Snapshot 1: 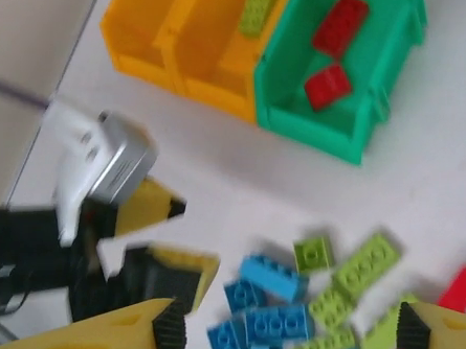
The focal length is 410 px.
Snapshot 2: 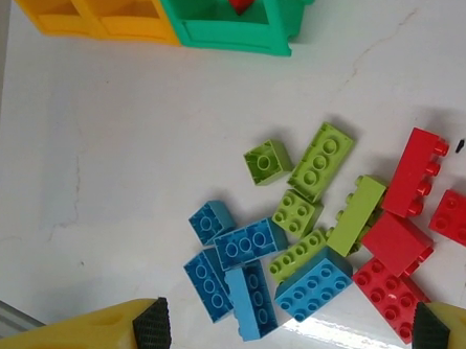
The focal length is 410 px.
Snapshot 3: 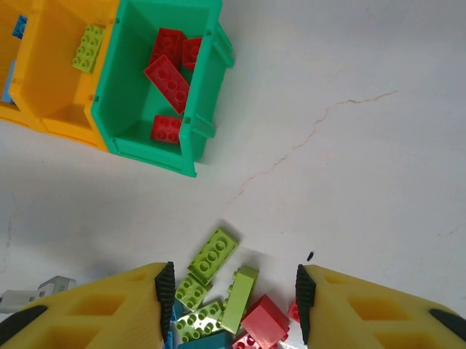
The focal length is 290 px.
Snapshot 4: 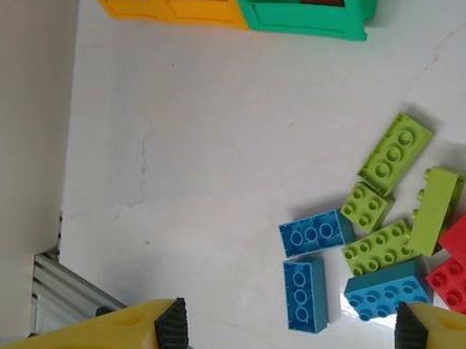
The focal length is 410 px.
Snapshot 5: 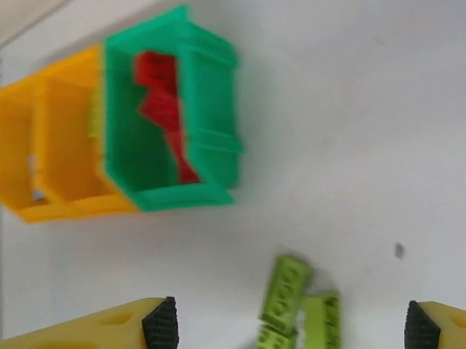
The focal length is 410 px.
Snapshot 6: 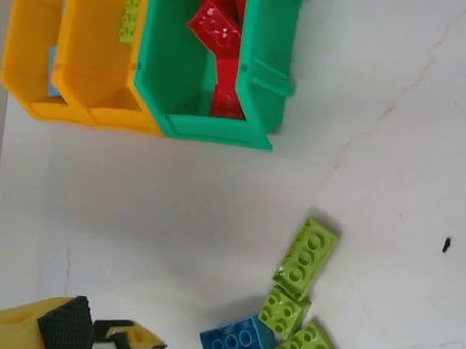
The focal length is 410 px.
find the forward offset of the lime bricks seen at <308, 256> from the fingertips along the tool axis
Roughly 20.4cm ahead of the tips.
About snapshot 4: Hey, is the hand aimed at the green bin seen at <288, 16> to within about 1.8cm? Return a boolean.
false
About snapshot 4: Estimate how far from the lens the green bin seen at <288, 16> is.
It's 35.2cm away.
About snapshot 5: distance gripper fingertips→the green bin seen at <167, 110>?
The gap is 35.9cm.
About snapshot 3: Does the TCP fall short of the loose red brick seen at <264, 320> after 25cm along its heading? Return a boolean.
false
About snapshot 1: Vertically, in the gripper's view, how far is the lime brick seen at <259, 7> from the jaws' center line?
Looks like 2.9cm up.
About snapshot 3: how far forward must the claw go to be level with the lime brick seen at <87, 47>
Roughly 35.7cm.
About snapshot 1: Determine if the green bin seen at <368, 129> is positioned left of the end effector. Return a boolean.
false
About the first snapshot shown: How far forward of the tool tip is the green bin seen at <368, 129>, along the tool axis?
Something like 27.8cm.
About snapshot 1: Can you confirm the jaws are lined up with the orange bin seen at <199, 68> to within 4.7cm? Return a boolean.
false
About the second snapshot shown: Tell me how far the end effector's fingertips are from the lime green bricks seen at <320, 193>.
About 25.6cm from the lime green bricks seen at <320, 193>.
